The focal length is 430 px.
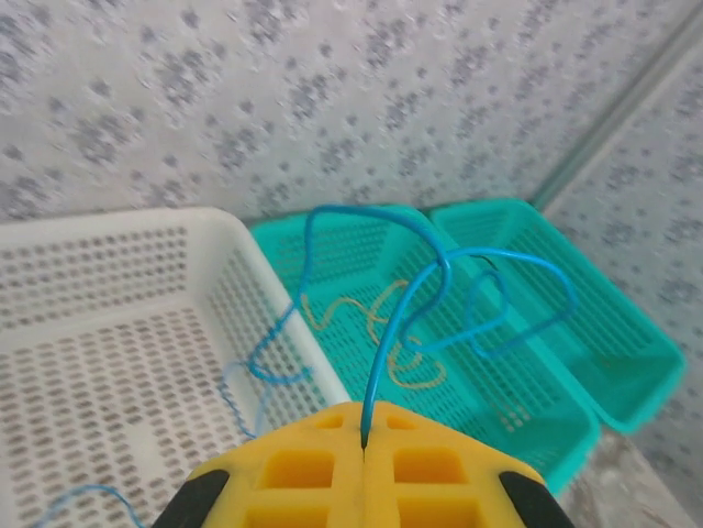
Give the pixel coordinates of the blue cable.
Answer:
(441, 264)

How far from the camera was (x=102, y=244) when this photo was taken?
376mm

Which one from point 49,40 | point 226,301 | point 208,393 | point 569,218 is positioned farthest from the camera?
point 569,218

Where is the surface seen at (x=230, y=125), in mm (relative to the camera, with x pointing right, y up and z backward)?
(-117, 128, -398)

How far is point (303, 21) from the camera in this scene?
0.354m

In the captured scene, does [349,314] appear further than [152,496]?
Yes

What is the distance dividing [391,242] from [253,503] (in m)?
0.537

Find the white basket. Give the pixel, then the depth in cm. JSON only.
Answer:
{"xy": [131, 237], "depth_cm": 38.7}

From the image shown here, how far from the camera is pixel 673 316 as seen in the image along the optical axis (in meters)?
0.614

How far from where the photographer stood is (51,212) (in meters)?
0.382

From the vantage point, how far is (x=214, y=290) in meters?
0.445

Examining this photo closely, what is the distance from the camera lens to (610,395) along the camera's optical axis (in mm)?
552

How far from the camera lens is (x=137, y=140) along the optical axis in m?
0.368

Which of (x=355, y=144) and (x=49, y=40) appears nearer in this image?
(x=49, y=40)

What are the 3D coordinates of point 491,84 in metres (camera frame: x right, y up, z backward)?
(0.159, 0.213, -0.506)

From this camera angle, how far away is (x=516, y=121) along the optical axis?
580 mm

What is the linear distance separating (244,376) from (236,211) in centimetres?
18.1

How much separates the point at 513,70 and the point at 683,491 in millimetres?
633

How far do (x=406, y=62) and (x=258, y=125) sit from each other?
0.161 m
